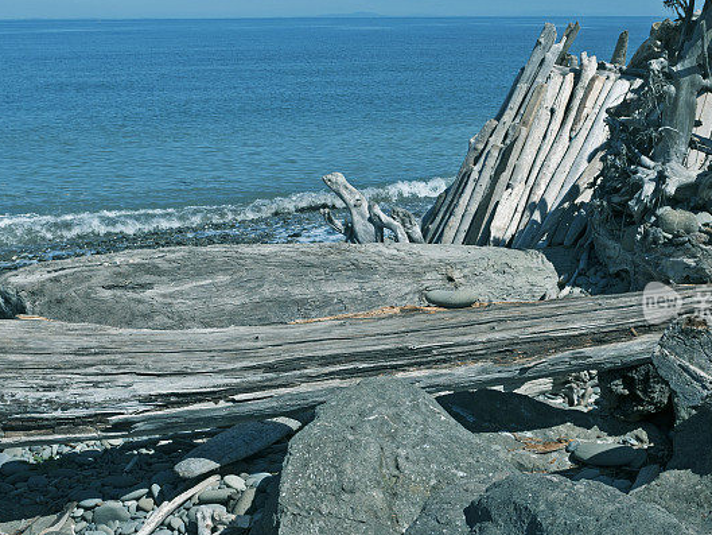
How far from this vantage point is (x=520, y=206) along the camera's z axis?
8826 mm

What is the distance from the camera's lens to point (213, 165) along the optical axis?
23663 mm

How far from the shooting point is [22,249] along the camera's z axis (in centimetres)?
1560

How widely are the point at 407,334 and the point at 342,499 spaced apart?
1.27 metres

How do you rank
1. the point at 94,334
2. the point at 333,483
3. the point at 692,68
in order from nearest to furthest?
the point at 333,483 → the point at 94,334 → the point at 692,68

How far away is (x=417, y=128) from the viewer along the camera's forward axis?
29278 mm

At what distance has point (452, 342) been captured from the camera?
4.62m

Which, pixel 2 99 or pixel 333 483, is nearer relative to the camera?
pixel 333 483

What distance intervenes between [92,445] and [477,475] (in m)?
3.04

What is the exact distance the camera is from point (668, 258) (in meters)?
6.55

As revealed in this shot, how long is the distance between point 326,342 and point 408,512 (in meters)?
1.26

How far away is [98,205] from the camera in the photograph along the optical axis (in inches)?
750

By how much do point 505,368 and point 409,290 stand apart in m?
2.45

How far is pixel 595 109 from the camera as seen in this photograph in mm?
9407

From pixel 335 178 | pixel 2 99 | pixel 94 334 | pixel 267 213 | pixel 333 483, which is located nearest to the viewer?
pixel 333 483

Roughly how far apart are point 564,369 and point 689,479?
1291 mm

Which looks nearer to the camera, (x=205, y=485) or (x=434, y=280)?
(x=205, y=485)

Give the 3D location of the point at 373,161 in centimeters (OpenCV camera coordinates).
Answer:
(51, -304, 2410)

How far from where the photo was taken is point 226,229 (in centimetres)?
1641

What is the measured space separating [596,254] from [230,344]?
4444 millimetres

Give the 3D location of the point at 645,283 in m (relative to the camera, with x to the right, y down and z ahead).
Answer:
(2.46, 0.14, 6.98)

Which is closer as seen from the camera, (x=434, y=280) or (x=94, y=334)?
(x=94, y=334)

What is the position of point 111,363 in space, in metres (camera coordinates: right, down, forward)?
(-1.27, 0.50, 4.39)
